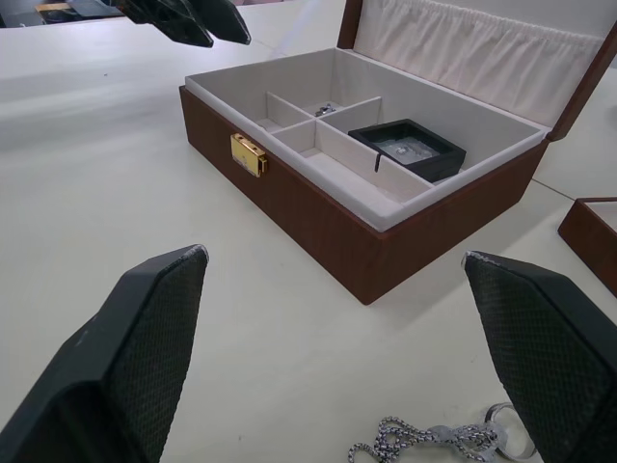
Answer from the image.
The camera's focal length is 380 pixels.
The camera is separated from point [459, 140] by thirty-one centimetres.
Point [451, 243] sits twenty-four centimetres from the camera.
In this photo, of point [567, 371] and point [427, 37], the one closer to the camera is point [567, 371].
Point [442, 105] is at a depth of thirty-one centimetres.
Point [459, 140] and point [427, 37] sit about ten centimetres from each other.
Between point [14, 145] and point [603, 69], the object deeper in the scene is point [14, 145].
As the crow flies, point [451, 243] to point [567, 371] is eighteen centimetres.
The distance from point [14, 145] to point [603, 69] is forty-five centimetres.
